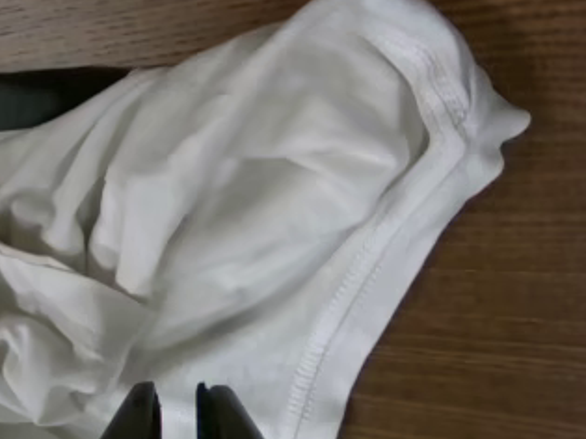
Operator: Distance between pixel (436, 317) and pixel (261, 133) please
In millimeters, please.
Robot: about 82 mm
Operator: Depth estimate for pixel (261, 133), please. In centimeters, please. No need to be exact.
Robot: about 17 cm
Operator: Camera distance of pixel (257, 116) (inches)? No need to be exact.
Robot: about 7 in
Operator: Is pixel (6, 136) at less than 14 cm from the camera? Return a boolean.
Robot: false
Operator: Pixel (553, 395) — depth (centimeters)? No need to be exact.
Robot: about 20 cm
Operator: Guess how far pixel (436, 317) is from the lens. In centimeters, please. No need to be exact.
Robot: about 20 cm
